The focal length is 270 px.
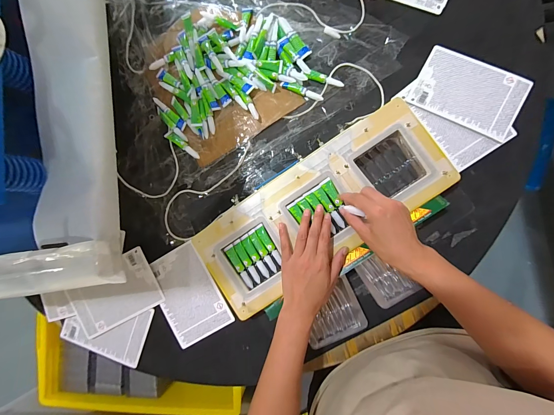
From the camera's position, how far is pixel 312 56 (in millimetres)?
508

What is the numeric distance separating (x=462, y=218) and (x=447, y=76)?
0.799 ft

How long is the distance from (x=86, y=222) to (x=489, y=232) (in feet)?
2.04

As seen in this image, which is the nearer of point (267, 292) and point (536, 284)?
point (267, 292)

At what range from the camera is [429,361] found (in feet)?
1.18

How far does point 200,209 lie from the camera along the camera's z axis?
1.704 feet

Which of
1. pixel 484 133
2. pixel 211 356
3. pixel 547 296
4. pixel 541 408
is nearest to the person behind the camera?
pixel 541 408

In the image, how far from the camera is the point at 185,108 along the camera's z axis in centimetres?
51.7

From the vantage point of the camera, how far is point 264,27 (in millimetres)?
494

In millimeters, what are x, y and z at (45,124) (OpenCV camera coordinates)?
(-316, -114, 374)

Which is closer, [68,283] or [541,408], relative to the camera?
[541,408]

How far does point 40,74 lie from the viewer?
0.37 metres

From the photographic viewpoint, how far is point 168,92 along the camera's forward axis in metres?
0.52

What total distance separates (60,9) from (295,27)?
36.1 centimetres

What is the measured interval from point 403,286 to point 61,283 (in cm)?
50.9

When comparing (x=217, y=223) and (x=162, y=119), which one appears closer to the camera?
(x=217, y=223)

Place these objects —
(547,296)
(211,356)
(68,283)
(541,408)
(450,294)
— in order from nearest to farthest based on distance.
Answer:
(541,408) < (450,294) < (68,283) < (211,356) < (547,296)

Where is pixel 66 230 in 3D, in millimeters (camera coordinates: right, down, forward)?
(-276, 31, 361)

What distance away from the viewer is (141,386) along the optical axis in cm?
75.0

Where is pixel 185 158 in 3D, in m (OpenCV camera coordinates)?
(-0.175, -0.093, 0.524)

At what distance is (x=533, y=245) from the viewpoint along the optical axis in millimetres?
1115

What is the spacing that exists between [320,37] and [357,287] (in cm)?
45.7

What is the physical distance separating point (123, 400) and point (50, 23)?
2.876 ft
